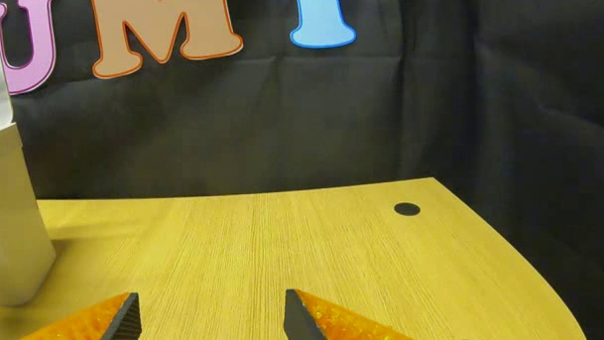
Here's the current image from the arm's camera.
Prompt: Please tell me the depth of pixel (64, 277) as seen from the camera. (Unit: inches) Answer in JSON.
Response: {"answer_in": 14}

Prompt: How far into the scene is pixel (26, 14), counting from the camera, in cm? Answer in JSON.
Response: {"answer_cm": 47}

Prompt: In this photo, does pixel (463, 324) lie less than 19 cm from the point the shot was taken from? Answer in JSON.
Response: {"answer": false}

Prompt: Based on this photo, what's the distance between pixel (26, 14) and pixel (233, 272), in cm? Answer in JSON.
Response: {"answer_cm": 79}

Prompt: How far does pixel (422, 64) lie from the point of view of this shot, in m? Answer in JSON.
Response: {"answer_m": 0.72}

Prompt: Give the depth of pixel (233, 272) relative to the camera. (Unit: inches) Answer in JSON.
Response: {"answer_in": 16}

